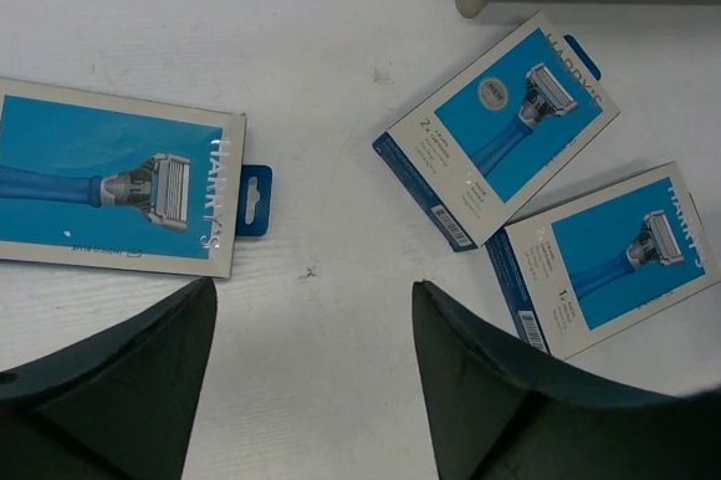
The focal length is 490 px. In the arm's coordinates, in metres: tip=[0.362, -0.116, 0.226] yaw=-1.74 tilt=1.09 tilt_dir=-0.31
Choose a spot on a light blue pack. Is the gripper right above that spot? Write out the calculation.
Light blue pack: at (474, 152)
Where the gripper would land: (250, 306)
Error right in the image ≈ 0.161 m
Error up in the image ≈ 0.119 m
Image right, in the arm's axes = (cos(yaw), sin(yaw)) = (cos(-1.74), sin(-1.74)) = (-0.168, -0.986)
Image up, in the arm's axes = (-sin(yaw), cos(yaw)) = (0.986, -0.168)
Move = error right × image right + error up × image up = 0.161 × (-0.168, -0.986) + 0.119 × (0.986, -0.168) = (0.090, -0.179) m
Target = tip + move = (0.362, -0.116) + (0.090, -0.179) = (0.452, -0.295) m
Distance to move = √(0.090² + (-0.179)²) = 0.200 m
Lined up (within 0.02 m)? 0.200 ≥ 0.02, so no
